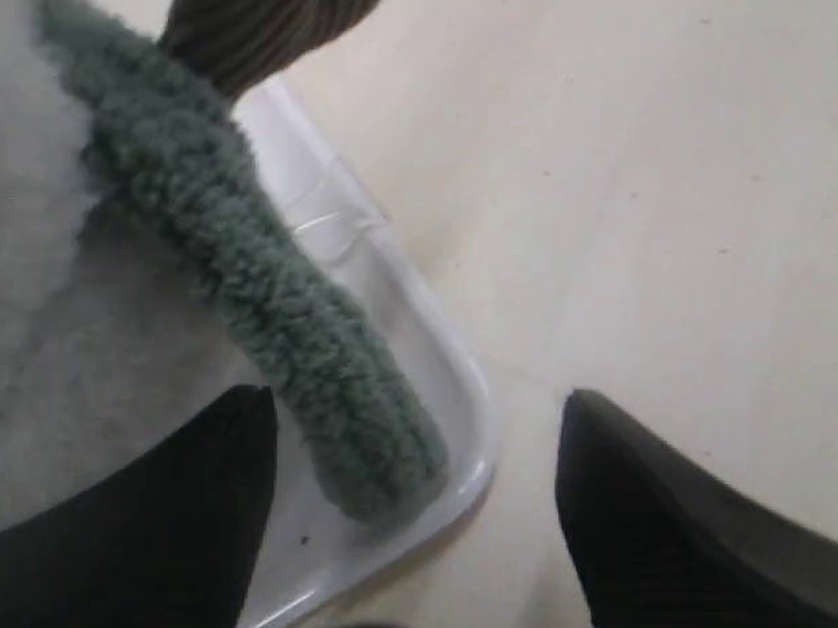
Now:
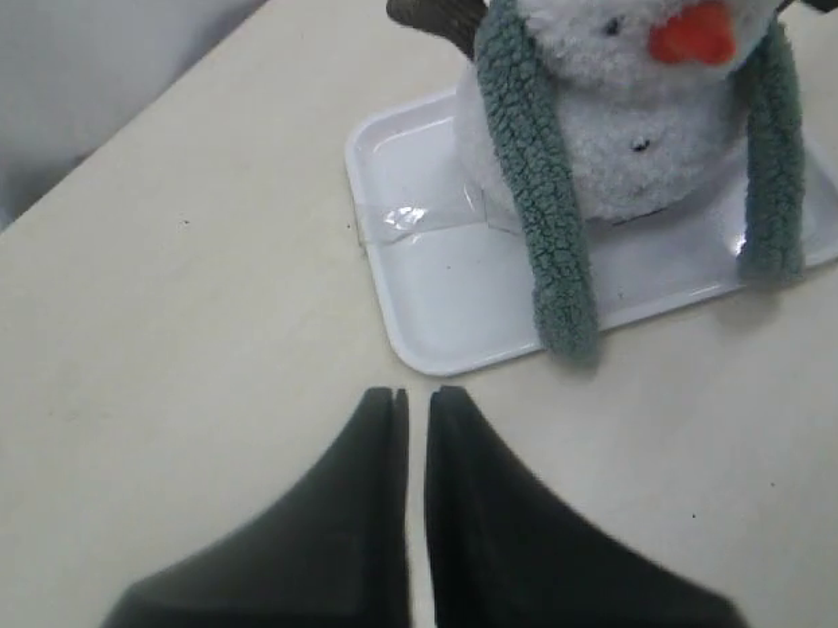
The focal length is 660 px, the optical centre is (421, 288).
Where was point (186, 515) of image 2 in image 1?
out of view
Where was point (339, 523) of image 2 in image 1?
on the gripper
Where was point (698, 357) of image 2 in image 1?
out of view
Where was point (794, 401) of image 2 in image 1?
out of view
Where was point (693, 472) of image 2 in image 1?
out of view
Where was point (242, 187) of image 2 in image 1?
out of view
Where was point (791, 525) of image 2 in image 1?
out of view
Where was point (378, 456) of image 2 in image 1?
on the gripper
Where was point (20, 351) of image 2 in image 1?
out of view
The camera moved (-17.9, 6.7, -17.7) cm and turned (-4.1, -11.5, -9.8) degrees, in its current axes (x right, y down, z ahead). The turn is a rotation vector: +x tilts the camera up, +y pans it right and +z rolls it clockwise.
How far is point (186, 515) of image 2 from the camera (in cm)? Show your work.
Same point in image 1: out of view, so can't triangulate
Depth ≈ 35.3 cm
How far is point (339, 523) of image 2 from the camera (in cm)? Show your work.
Same point in image 1: it moves with the camera, so can't triangulate
Depth ≈ 7.1 cm
